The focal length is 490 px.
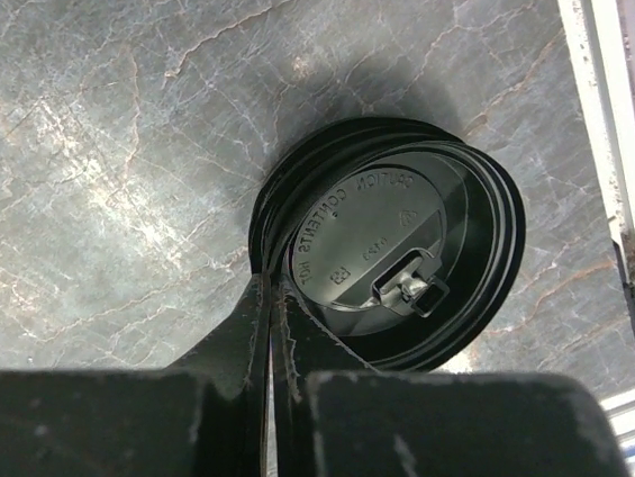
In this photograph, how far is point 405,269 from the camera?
0.593 ft

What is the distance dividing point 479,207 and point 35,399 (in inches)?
6.43

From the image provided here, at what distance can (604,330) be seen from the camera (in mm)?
266

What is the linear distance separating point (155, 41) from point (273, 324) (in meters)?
0.110

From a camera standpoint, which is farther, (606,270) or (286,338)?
(606,270)

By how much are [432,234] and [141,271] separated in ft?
0.397

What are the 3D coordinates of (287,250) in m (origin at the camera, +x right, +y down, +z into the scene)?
(-0.010, 0.004, 0.155)

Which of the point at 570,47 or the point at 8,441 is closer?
the point at 8,441

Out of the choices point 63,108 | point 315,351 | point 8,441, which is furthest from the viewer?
point 63,108

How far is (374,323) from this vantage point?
18.9 cm

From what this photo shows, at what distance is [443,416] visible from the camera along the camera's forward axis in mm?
33

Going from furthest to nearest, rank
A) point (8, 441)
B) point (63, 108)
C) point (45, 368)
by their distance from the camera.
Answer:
point (45, 368) → point (63, 108) → point (8, 441)

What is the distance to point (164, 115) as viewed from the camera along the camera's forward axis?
17.1cm

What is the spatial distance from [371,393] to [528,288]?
23.0 centimetres

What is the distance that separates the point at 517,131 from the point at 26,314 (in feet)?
0.730

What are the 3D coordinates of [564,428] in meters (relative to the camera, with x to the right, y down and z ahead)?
(0.016, 0.012, 0.033)

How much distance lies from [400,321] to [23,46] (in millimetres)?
166

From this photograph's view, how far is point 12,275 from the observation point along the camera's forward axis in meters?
0.196

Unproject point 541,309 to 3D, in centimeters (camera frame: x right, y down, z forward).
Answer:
(11.0, 3.5, 25.1)

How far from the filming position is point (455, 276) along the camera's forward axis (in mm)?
189

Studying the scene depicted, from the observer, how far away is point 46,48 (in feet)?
0.501

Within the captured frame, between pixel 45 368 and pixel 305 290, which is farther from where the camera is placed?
pixel 45 368

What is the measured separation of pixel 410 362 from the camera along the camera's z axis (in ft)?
0.608
